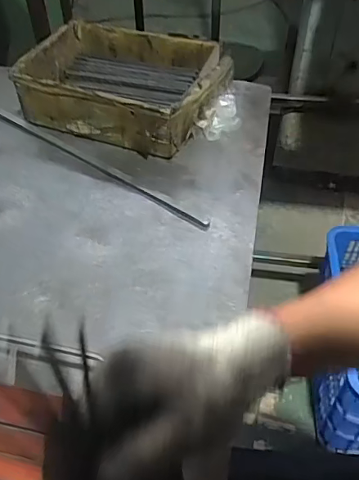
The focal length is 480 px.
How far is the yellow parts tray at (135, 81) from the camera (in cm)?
65.4
